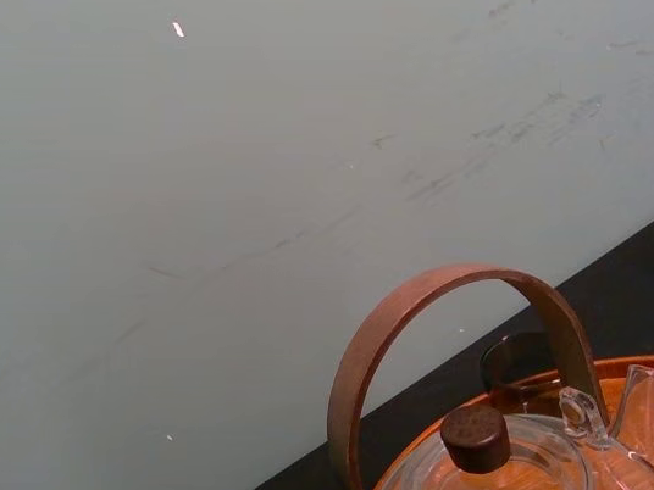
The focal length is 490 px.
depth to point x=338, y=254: 402 mm
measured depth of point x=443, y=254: 440 mm
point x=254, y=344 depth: 387 mm
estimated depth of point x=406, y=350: 424 mm
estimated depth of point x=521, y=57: 438 mm
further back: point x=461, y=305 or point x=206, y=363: Point x=461, y=305
